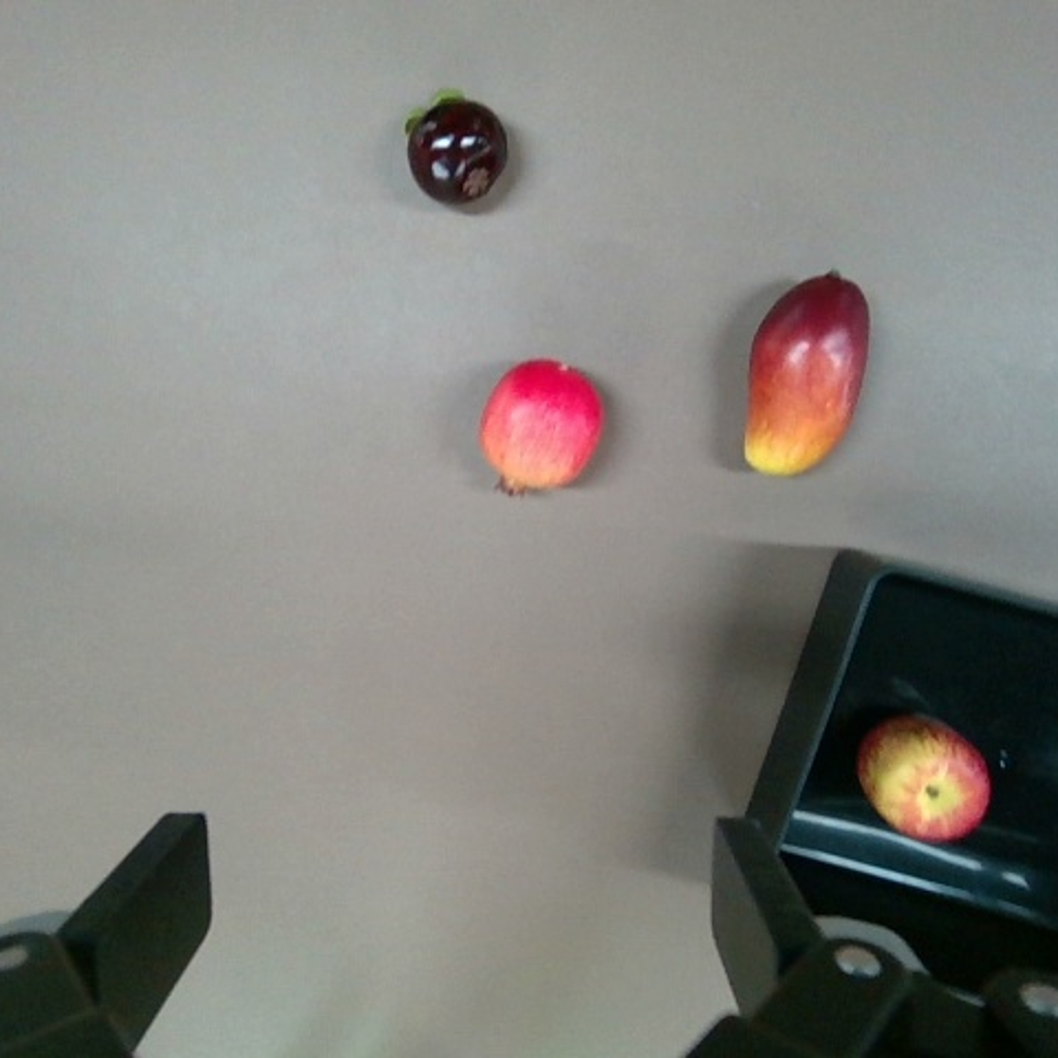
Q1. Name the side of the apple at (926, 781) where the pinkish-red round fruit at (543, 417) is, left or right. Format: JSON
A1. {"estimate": "left"}

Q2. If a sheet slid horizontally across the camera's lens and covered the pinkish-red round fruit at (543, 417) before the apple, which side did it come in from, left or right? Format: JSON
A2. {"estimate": "left"}

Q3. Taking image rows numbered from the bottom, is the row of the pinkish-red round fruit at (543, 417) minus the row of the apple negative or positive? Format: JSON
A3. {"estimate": "positive"}

